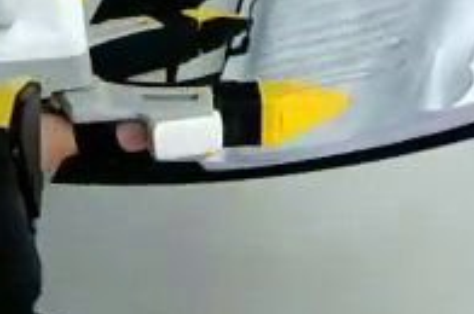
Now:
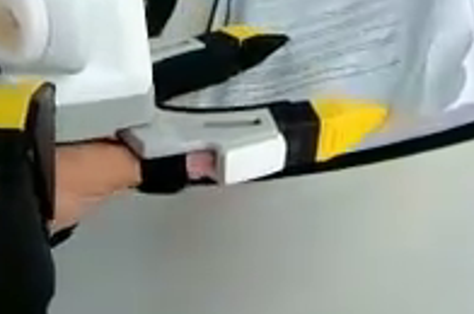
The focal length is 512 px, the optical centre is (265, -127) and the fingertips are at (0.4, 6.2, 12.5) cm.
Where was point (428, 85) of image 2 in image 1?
[436, 87]
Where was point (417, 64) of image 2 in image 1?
[425, 68]
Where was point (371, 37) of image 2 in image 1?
[384, 43]
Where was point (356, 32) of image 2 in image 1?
[370, 39]
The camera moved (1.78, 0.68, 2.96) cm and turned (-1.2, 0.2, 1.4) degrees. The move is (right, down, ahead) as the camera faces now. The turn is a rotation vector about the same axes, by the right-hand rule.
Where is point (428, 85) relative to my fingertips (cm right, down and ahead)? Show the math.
In image 1: (436, 87)
Lens distortion: too large to triangulate
Estimated depth: about 24.4 cm
Right of the camera: about 8.6 cm
Down from the camera: about 11.2 cm
From the fingertips = (right, down, depth) - fingertips = (8.6, 11.2, 24.4) - (0.4, 6.2, 12.5) = (8.2, 5.0, 11.9) cm
Between the fingers? no
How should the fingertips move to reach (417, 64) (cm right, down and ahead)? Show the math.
In image 1: (425, 68)
Lens distortion: too large to triangulate
Estimated depth: about 25.9 cm
Right of the camera: about 8.3 cm
Down from the camera: about 10.5 cm
From the fingertips = (right, down, depth) - fingertips = (8.3, 10.5, 25.9) - (0.4, 6.2, 12.5) = (7.9, 4.3, 13.4) cm
Between the fingers? no
